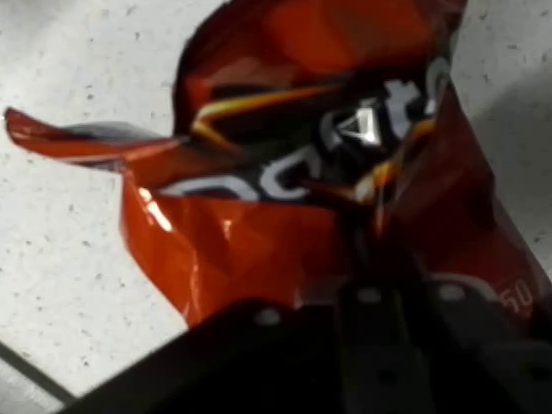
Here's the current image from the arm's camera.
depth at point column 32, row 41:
24.6 cm
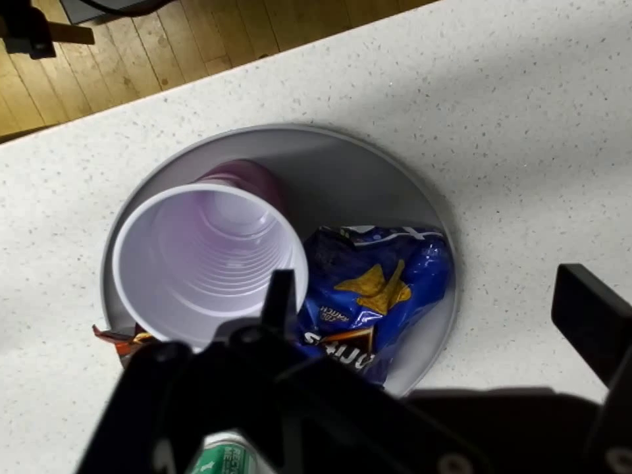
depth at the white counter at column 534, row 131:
33.7 cm
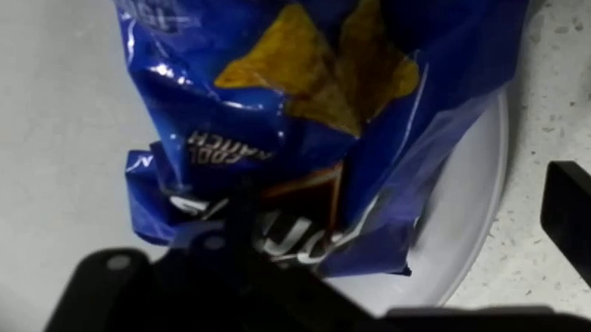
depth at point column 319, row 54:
13.0 cm
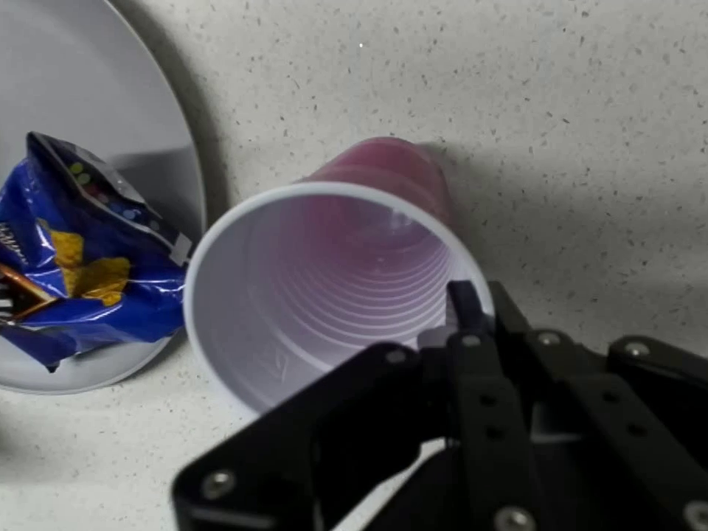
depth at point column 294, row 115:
27.6 cm
